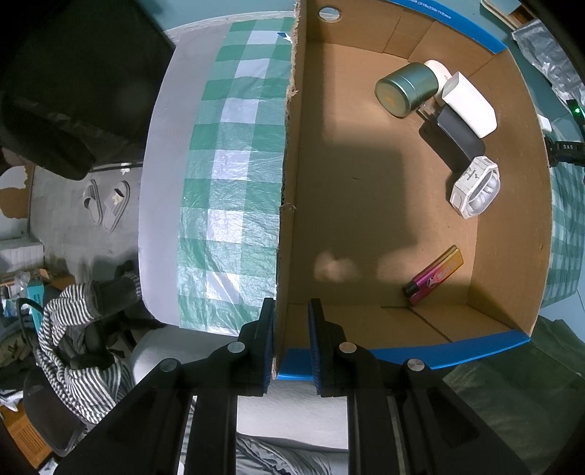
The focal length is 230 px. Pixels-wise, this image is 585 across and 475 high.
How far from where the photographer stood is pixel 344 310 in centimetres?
19.2

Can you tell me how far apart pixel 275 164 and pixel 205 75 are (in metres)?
0.143

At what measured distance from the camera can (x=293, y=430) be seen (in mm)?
476

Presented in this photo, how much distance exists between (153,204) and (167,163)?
0.046 m

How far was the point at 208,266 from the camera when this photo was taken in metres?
0.204

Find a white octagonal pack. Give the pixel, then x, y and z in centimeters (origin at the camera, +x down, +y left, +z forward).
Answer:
(475, 186), at (-5.4, -16.8, 14.7)

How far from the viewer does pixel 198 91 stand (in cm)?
18.7

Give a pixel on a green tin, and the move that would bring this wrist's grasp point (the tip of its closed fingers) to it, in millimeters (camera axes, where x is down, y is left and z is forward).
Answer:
(408, 90), offset (-173, -104, 12)

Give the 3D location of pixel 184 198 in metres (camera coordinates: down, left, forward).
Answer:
(-0.047, 0.104, 0.198)

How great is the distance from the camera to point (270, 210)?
0.197 meters

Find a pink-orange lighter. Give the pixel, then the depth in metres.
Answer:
(435,274), 0.191 metres

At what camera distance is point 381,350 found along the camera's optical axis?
0.378ft

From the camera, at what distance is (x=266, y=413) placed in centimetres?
47.6

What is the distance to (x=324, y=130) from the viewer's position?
19.0cm

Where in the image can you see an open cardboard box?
(289, 154)

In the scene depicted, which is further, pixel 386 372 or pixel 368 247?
pixel 368 247

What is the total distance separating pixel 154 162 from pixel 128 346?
1.089m

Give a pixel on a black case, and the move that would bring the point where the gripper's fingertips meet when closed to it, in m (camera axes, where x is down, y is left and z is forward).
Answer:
(457, 137), offset (-0.138, -0.159, 0.020)

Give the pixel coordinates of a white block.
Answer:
(470, 104)

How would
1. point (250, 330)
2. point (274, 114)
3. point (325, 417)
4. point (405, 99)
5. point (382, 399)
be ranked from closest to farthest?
1. point (382, 399)
2. point (250, 330)
3. point (405, 99)
4. point (274, 114)
5. point (325, 417)

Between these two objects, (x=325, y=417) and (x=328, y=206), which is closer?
(x=328, y=206)

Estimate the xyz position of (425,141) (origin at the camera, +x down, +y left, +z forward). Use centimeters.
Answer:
(-11.0, -14.2, 18.6)

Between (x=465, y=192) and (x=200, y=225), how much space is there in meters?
0.251
